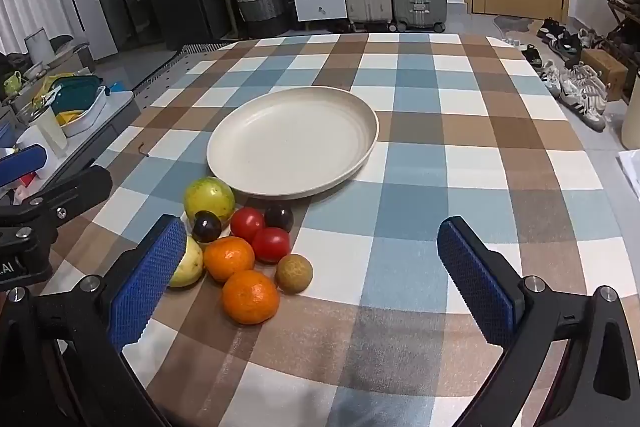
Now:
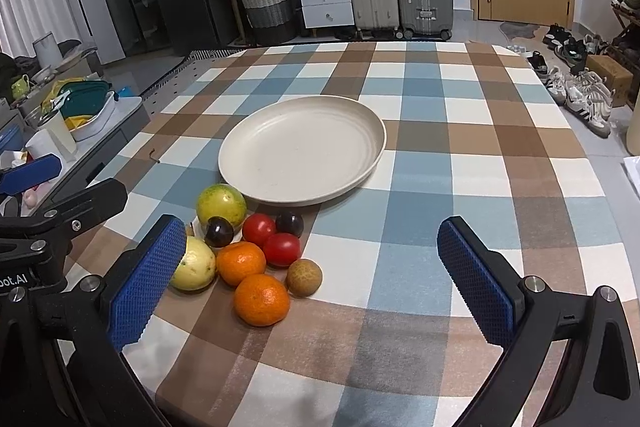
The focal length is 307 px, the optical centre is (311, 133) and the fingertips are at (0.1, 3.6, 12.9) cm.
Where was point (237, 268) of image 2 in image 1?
[225, 264]
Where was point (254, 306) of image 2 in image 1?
[242, 304]
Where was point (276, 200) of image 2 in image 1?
[265, 193]
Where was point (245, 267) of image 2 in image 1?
[233, 263]
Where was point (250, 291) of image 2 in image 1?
[237, 288]
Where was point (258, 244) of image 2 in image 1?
[247, 239]
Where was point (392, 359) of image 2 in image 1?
[386, 358]
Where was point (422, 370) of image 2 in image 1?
[418, 369]
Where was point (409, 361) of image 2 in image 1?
[404, 360]
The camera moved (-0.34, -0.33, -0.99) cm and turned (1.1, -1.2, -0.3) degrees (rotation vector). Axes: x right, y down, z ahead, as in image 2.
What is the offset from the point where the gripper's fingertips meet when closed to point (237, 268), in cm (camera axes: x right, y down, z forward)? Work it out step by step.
In image 1: (225, 264)
Lens distortion: too large to triangulate
Depth ≈ 24.2 cm
Right of the camera ≈ -6.4 cm
Down from the camera ≈ 11.6 cm
Offset = (right, down, depth) - fingertips = (-6.4, 11.6, 24.2) - (0.1, 3.6, 12.9) = (-6.5, 8.0, 11.3) cm
If I closed now, would that point be between the fingertips? no
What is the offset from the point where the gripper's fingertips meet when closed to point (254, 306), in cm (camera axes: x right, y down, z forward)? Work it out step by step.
In image 1: (242, 304)
Lens distortion: too large to triangulate
Depth ≈ 21.0 cm
Right of the camera ≈ -4.5 cm
Down from the camera ≈ 13.5 cm
Offset = (right, down, depth) - fingertips = (-4.5, 13.5, 21.0) - (0.1, 3.6, 12.9) = (-4.6, 9.9, 8.1) cm
If I closed now, would that point be between the fingertips? no
